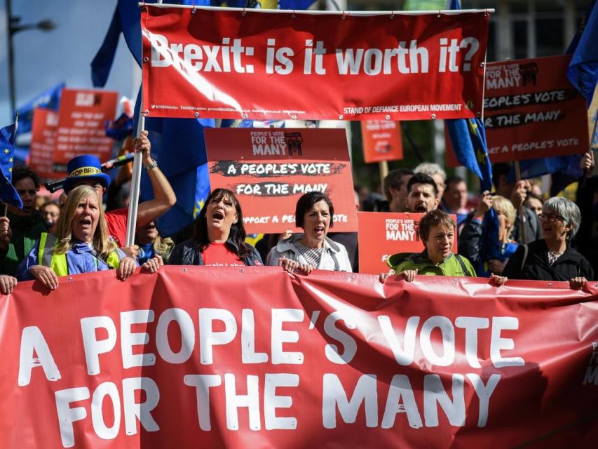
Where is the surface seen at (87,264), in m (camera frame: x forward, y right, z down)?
(10.15, -1.17, 0.22)

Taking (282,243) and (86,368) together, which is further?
(282,243)

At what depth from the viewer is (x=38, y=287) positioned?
9674mm

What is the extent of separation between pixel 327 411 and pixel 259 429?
41 centimetres

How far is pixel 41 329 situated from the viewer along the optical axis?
31.7ft

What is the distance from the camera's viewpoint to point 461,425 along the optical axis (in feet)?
33.8

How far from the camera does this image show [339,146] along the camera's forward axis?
13283mm

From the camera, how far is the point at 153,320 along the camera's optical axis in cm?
1004

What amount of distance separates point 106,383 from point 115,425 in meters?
0.24

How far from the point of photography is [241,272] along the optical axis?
1037 centimetres

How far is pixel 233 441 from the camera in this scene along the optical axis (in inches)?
387

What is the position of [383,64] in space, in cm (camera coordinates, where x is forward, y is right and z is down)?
(1258, 58, -109)

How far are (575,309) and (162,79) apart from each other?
2995 mm

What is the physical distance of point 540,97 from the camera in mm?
15259

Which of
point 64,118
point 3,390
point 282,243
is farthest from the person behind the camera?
point 64,118

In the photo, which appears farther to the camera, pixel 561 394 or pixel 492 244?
pixel 492 244

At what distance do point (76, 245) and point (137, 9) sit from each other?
155 inches

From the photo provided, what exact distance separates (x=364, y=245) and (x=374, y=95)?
3.72ft

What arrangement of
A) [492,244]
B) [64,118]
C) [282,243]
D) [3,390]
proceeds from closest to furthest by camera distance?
1. [3,390]
2. [282,243]
3. [492,244]
4. [64,118]

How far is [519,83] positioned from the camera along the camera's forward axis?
15352 millimetres

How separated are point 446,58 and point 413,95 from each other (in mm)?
343

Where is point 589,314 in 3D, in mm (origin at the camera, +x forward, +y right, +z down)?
(10945, 1730, 537)

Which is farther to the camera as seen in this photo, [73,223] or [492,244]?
[492,244]
